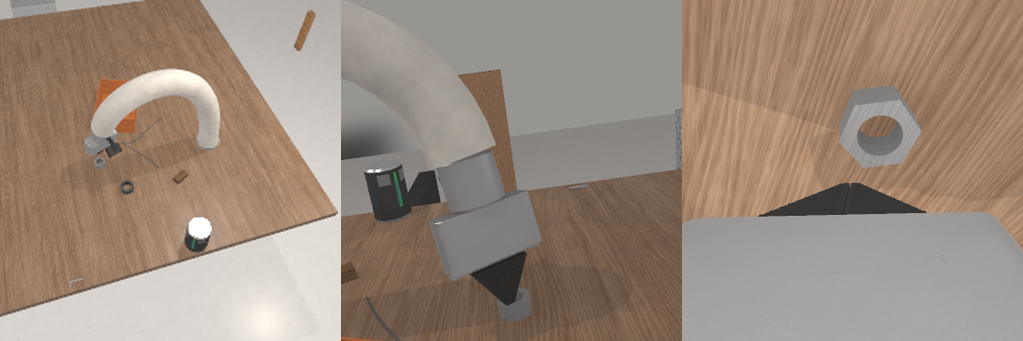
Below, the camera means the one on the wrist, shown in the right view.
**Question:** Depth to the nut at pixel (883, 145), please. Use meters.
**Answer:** 0.162 meters

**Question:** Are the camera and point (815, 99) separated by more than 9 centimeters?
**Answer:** Yes

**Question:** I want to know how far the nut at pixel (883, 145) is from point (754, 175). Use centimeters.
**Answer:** 8.7 centimeters

